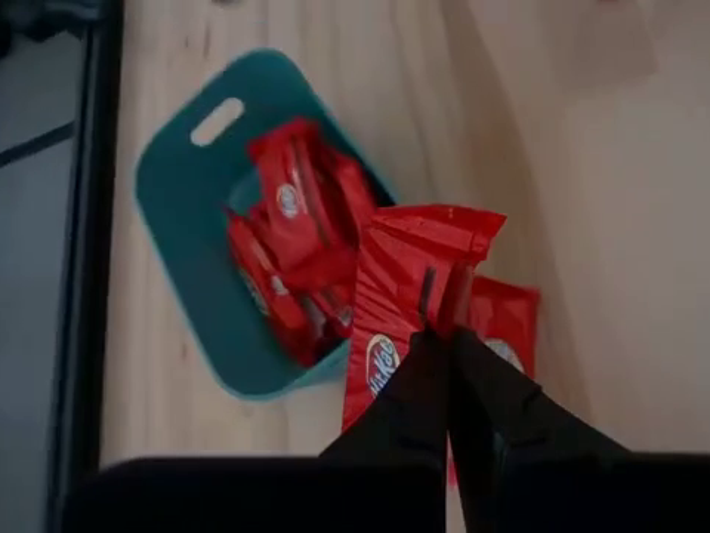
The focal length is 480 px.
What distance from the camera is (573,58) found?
0.721ft

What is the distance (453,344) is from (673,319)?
0.436 ft

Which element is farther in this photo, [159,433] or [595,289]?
[159,433]

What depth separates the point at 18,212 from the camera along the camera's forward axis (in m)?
1.829

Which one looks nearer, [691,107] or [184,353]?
[691,107]

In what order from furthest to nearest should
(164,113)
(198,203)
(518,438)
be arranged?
1. (164,113)
2. (198,203)
3. (518,438)

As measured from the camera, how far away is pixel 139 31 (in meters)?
0.371

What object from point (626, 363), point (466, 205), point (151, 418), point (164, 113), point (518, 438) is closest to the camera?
point (518, 438)

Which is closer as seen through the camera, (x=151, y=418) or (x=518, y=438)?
(x=518, y=438)

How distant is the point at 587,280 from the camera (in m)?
0.194

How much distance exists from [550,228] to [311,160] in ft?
0.367

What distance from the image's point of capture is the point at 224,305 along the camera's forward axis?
0.226 m

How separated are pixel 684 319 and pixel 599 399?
0.045m

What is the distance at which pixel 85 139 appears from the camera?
0.346 metres

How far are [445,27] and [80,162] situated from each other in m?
0.257

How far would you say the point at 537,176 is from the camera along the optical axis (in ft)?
0.702

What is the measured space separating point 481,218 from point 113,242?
0.296 m

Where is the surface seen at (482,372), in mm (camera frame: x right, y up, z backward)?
(22, -18, -81)

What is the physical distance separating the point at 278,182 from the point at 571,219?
13.4 centimetres

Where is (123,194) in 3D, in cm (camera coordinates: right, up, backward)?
(-15.6, 4.8, -33.6)

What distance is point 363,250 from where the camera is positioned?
11.7cm

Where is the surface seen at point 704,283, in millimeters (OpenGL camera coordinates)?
(136, -7, -175)

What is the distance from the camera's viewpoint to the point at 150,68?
35.6cm
